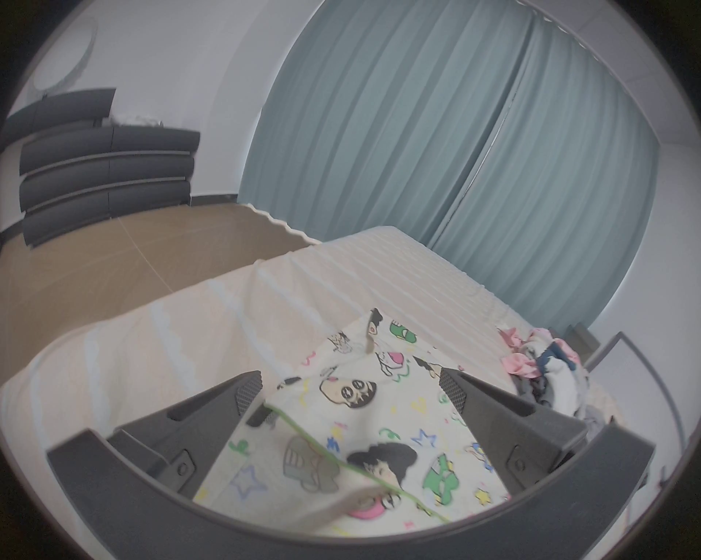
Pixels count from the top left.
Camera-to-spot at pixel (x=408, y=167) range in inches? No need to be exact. 41
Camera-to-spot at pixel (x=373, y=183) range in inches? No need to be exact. 46
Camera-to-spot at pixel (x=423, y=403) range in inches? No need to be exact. 7
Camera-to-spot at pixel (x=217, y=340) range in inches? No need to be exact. 6
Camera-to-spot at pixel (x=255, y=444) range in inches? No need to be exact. 4
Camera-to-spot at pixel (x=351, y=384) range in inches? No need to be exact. 6
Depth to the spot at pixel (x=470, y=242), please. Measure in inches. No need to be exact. 43
